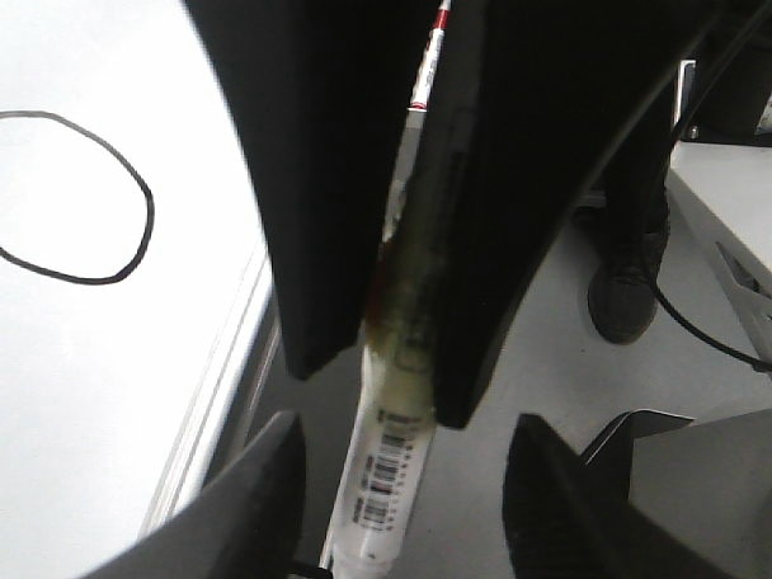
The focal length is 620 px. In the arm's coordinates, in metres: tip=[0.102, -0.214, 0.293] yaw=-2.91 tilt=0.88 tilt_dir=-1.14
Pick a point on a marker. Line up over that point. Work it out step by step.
Marker: pixel (382, 478)
Going straight down, the gripper lands at: (404, 457)
Error right in the image ≈ -0.001 m
Error up in the image ≈ -0.006 m
Image right, in the arm's axes = (cos(yaw), sin(yaw)) = (cos(-2.91), sin(-2.91)) = (-0.973, -0.230)
Image up, in the arm's axes = (-sin(yaw), cos(yaw)) = (0.230, -0.973)
Move = error right × image right + error up × image up = -0.001 × (-0.973, -0.230) + (-0.006) × (0.230, -0.973) = (0.000, 0.006) m
Target = tip + move = (0.102, -0.214) + (0.000, 0.006) = (0.102, -0.208) m
Distance to move = √(0.000² + 0.006²) = 0.006 m
Lined up before the move (within 0.02 m)? 0.006 < 0.02, so yes
